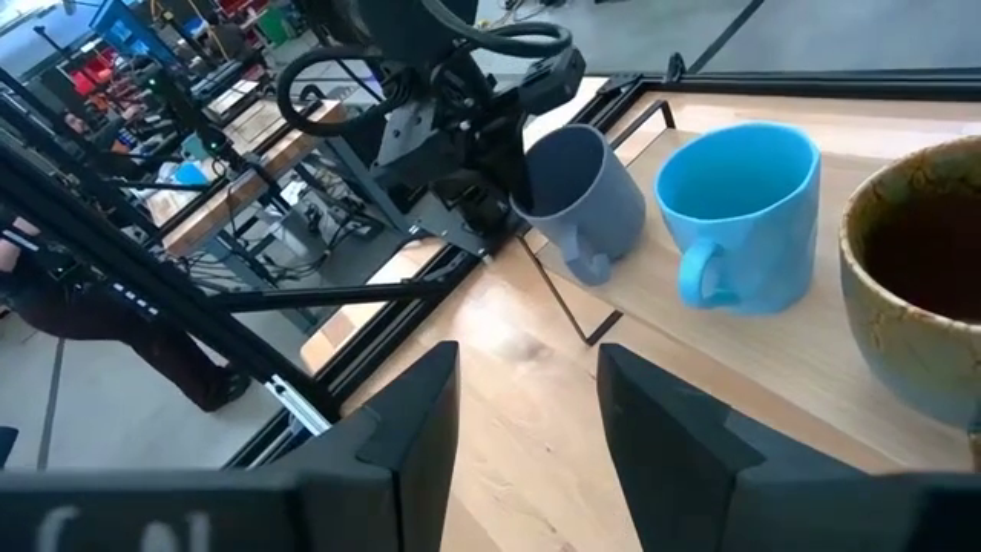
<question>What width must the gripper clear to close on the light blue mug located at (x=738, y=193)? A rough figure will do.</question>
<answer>That'd be about 83 millimetres.</answer>
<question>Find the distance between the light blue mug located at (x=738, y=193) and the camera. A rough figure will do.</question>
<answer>It's about 334 millimetres away.</answer>
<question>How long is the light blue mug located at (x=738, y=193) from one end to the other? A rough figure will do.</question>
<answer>Approximately 118 millimetres.</answer>
